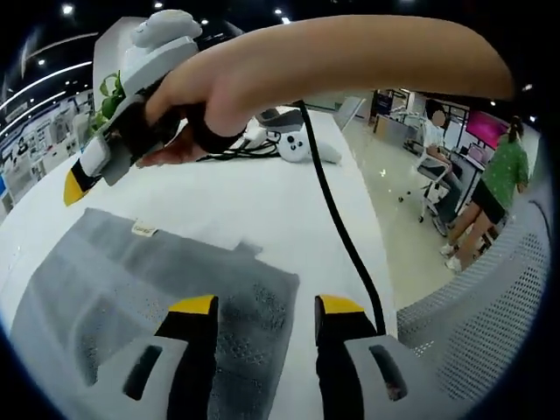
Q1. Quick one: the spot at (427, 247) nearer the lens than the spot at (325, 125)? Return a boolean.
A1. False

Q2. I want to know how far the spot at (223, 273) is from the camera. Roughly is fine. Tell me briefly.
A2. 6 inches, roughly.

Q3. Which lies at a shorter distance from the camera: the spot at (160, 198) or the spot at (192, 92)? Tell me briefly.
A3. the spot at (192, 92)

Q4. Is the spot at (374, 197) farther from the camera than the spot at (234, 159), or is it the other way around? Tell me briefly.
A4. The spot at (374, 197) is further.

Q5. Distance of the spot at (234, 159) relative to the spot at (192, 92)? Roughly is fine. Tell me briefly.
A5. That's roughly 11 inches.

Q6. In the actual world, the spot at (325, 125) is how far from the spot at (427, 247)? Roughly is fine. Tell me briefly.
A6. That's roughly 63 inches.

